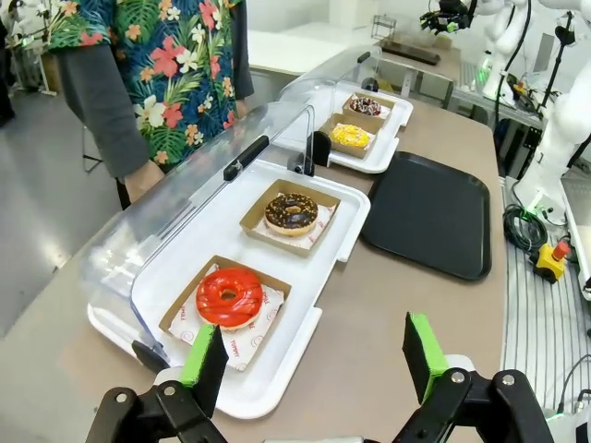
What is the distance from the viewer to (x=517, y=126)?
1795 millimetres

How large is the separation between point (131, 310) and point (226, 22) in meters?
0.684

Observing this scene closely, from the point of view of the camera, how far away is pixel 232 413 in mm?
349

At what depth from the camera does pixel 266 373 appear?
402 mm

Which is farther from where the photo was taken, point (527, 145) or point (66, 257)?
point (527, 145)

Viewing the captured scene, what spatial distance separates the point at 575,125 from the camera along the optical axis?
63.8cm

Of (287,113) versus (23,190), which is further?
(23,190)

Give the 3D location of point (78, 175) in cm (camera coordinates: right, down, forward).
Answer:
(-152.7, -35.7, 199.3)

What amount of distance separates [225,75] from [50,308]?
2.122 ft

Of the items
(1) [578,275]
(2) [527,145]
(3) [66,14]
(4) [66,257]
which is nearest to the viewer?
(3) [66,14]

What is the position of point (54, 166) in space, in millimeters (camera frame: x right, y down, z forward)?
(-1851, -460, 2074)

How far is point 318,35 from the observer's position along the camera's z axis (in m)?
1.742

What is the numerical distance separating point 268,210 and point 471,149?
654 millimetres

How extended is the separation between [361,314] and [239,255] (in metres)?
0.214

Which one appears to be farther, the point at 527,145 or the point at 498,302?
the point at 527,145

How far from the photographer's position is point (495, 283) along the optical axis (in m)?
0.528

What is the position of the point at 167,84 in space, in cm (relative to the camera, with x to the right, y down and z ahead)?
(-26.3, -29.3, 61.4)

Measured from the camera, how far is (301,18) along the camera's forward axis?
230.3 cm

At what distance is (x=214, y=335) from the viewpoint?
146mm

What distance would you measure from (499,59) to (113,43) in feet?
4.795

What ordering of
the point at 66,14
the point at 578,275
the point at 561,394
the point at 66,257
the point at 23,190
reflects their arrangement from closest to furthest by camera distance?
the point at 66,14 < the point at 561,394 < the point at 578,275 < the point at 66,257 < the point at 23,190

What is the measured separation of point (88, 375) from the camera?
37.4 centimetres

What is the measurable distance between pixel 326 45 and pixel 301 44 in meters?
0.132
